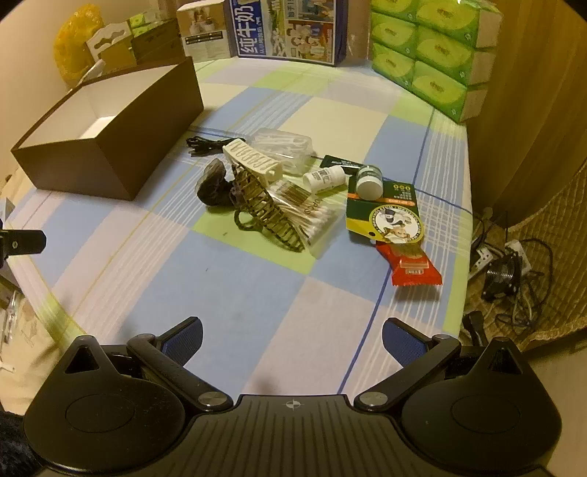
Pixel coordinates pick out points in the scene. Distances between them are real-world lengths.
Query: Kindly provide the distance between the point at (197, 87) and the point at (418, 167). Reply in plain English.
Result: From the point at (197, 87) to the point at (418, 167) it is 40.3 cm.
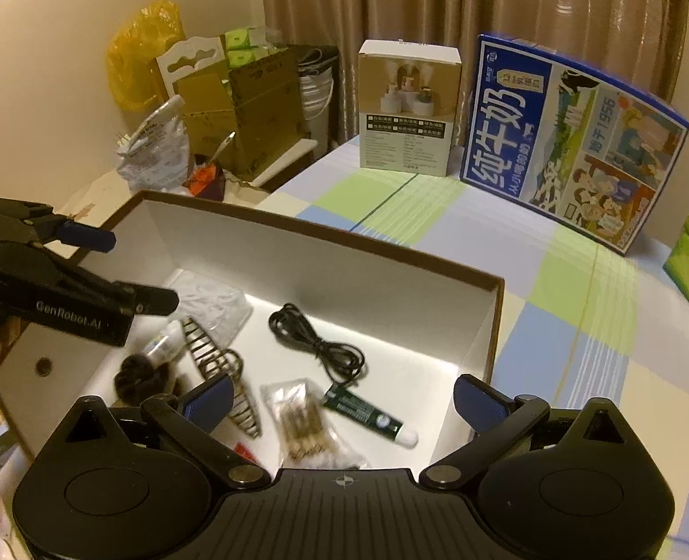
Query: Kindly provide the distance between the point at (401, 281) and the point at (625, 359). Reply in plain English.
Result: From the point at (401, 281) to the point at (625, 359) it is 28.4 cm.
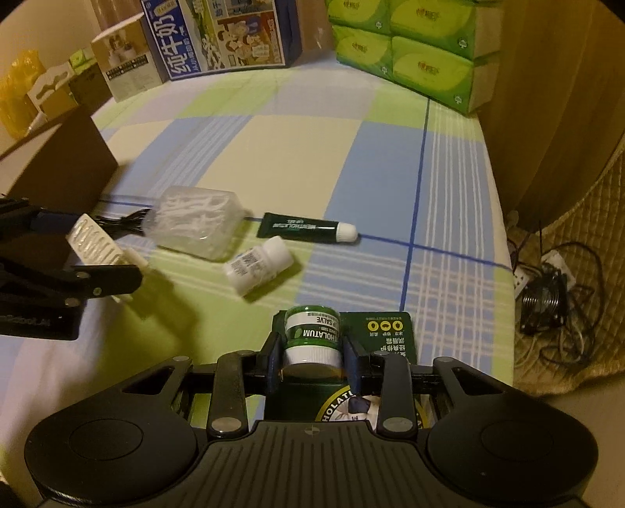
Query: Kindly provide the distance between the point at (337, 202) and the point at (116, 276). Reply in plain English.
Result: From the point at (337, 202) to the point at (116, 276) it is 19.0 cm.
